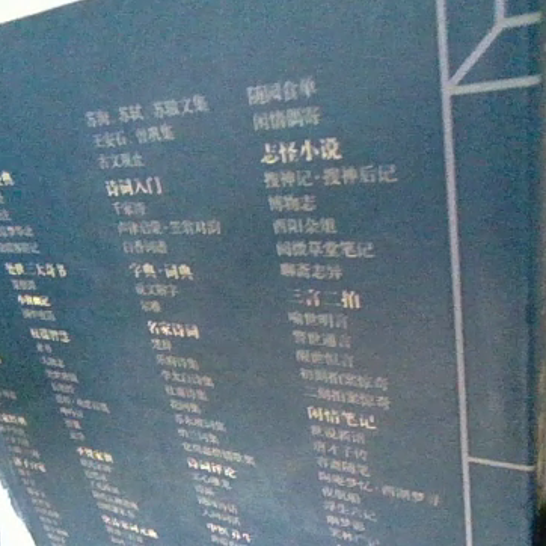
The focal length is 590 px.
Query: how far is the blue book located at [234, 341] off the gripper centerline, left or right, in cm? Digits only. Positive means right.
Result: -0.5
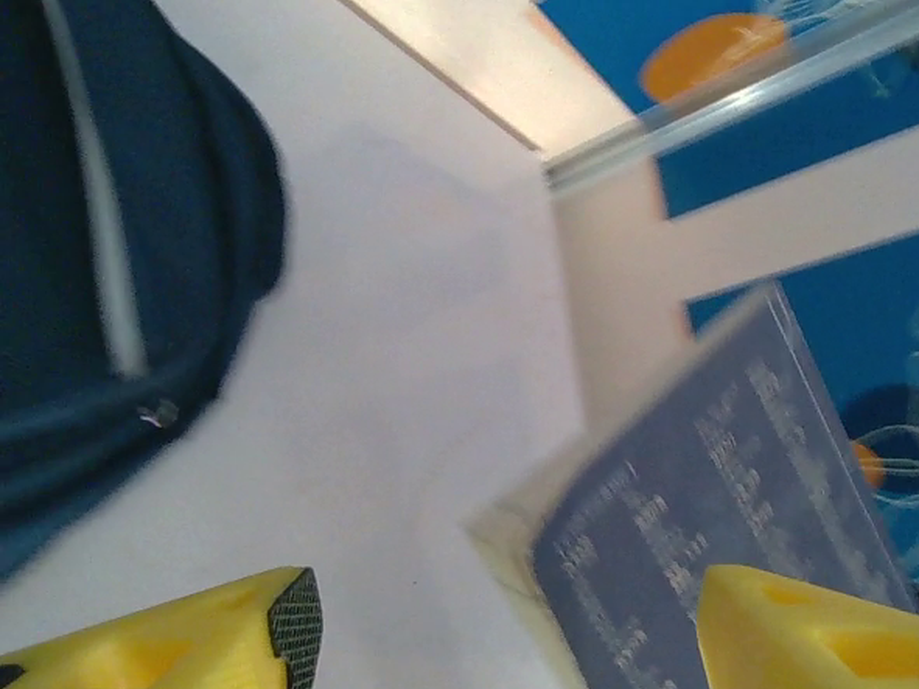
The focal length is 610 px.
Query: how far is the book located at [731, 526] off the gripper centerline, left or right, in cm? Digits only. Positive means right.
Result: 6.3
